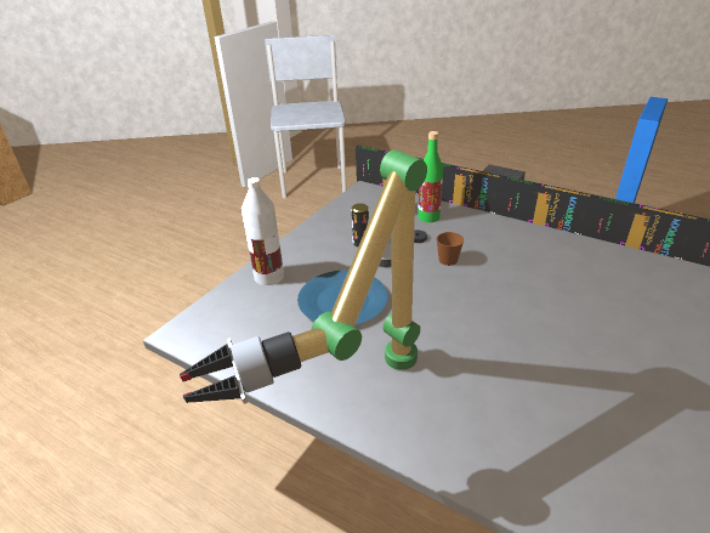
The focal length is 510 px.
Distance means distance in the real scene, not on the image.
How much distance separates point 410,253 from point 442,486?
0.448 metres

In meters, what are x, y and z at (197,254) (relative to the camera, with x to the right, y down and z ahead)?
(-0.839, -0.065, 2.733)

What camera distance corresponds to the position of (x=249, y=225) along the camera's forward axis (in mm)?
1373

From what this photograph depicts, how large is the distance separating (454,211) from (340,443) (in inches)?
39.82

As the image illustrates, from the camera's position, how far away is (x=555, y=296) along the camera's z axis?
139.3 centimetres

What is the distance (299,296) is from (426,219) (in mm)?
571

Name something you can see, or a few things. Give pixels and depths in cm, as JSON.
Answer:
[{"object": "bottle", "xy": [432, 183], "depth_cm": 165.7}, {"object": "cup", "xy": [449, 253], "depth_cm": 149.6}, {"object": "can", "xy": [359, 221], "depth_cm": 157.0}]

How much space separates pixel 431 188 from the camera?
166.7 cm

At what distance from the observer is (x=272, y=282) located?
1.480 metres

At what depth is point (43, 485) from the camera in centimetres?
165.3

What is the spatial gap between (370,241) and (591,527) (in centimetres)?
62.9

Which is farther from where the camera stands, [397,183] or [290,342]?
[397,183]

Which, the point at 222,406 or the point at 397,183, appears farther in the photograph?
the point at 222,406

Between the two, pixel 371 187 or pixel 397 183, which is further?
pixel 371 187

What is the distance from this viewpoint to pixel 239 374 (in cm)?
78.2

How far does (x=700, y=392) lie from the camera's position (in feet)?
3.625

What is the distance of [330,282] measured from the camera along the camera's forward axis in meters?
1.470

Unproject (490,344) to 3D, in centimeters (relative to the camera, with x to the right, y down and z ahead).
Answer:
(33.5, 19.1, 125.2)
